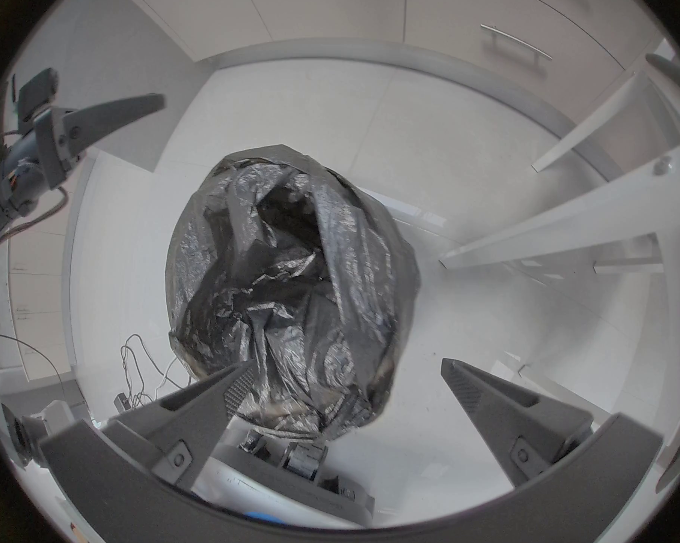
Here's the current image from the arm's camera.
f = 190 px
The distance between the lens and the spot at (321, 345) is 14.0 cm.
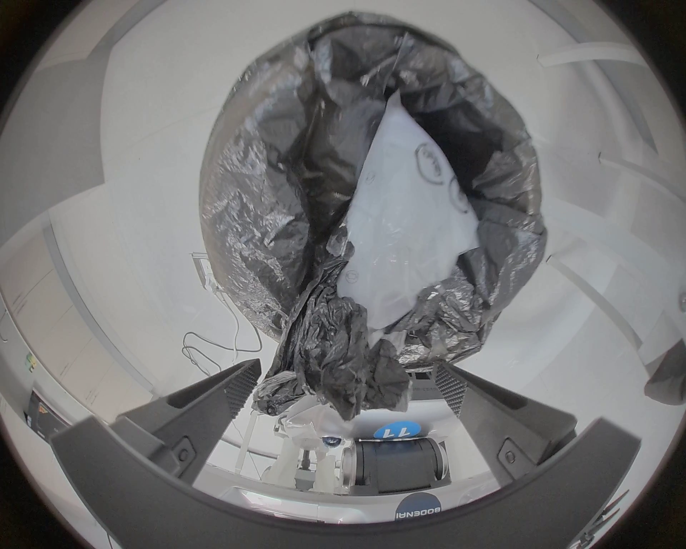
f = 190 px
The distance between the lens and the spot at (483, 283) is 11.1 cm.
